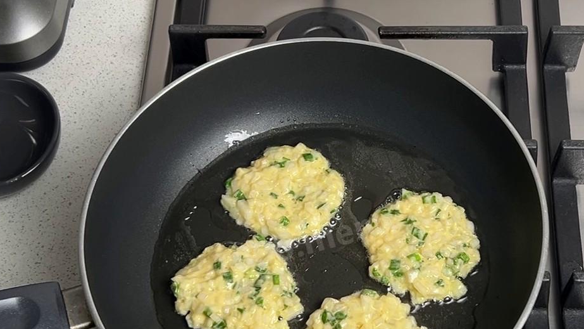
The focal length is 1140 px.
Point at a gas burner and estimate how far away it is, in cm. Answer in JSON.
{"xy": [326, 25], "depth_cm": 78.5}
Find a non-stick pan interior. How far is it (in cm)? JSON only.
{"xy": [373, 161], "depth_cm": 76.4}
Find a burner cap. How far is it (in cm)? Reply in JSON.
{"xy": [323, 26], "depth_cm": 78.5}
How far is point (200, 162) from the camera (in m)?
0.776
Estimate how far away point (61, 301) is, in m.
0.637
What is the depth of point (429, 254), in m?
0.718
